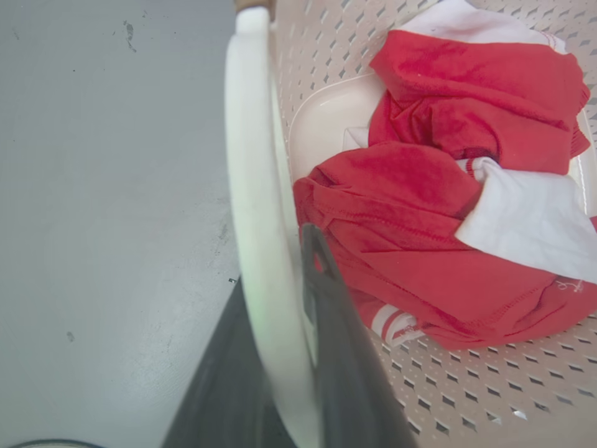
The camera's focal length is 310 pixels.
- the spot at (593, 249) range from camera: 8 inches.
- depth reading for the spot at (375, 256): 9 inches.
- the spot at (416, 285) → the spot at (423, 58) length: 7 inches.
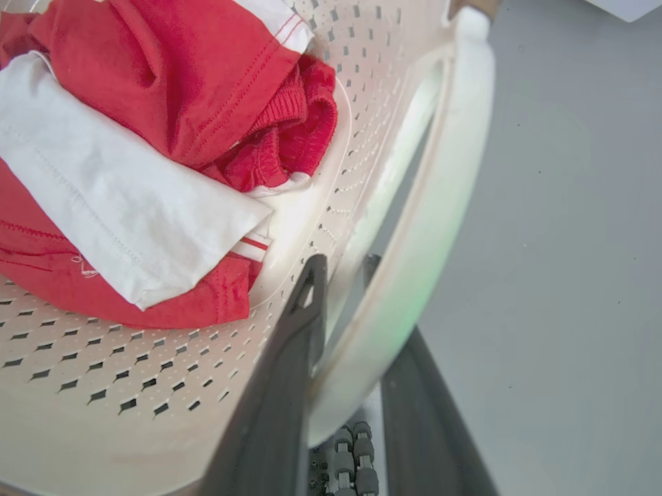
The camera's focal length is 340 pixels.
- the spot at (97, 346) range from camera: 7 inches.
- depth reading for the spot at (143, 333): 8 inches.
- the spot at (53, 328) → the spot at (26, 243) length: 2 inches.
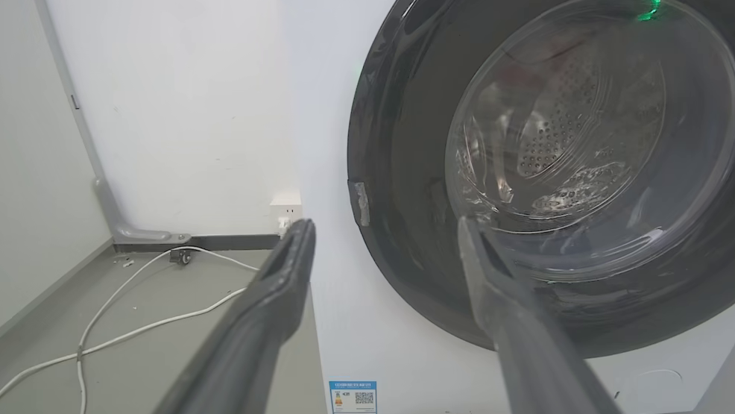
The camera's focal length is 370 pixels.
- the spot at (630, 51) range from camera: 13 inches.
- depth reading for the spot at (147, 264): 46 inches.
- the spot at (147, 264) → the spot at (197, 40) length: 27 inches.
